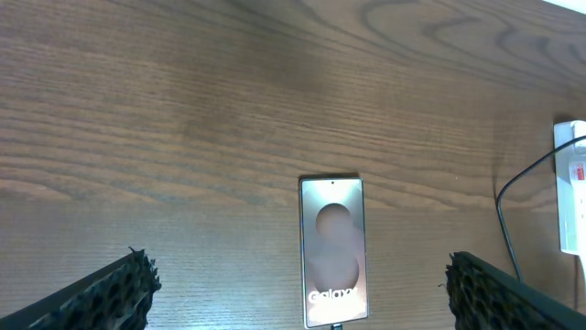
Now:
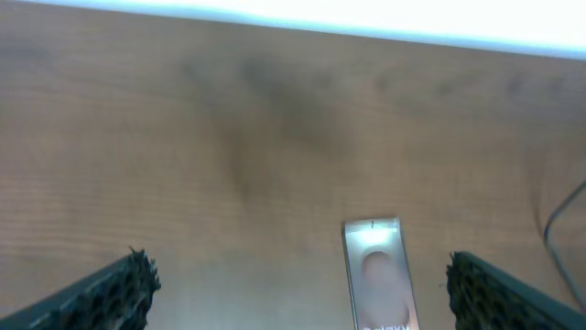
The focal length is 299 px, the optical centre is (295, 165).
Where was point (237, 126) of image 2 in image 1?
[183, 49]
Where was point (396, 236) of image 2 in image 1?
[357, 194]
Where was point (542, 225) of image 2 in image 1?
[497, 191]
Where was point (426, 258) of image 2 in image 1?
[383, 218]
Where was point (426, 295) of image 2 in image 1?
[377, 254]
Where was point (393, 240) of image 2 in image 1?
[353, 197]
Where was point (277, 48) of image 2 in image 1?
out of view
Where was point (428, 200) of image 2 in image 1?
[394, 158]
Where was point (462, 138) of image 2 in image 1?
[440, 93]
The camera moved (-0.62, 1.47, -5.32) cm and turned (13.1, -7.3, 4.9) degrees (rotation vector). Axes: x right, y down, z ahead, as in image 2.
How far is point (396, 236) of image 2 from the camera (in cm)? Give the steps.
Match in image 1: (357, 194)
Lens distortion: small
With the camera's turn undone = (357, 194) rotated by (-13.1, 7.3, -4.9) degrees = (408, 261)
Shift in y = 261 − 236 = 25 px
Pixels from centre = 261 − 165 = 96 px
Depth = (focal length × move down − pixels from centre × move ahead) / shift = (299 × 1.47 − 96 × (-5.32)) / 25 = (439.53 − (-510.72)) / 25 = 950.25 / 25 = 38.0 cm
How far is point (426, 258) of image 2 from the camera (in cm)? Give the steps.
Match in image 1: (383, 218)
Lens distortion: small
With the camera's turn undone = (383, 218) rotated by (-13.1, 7.3, -4.9) degrees = (442, 287)
Shift in y = 287 − 258 = 29 px
Pixels from centre = 287 − 165 = 122 px
Depth = (focal length × move down − pixels from centre × move ahead) / shift = (299 × 1.47 − 122 × (-5.32)) / 29 = (439.53 − (-649.04)) / 29 = 1088.57 / 29 = 37.5 cm
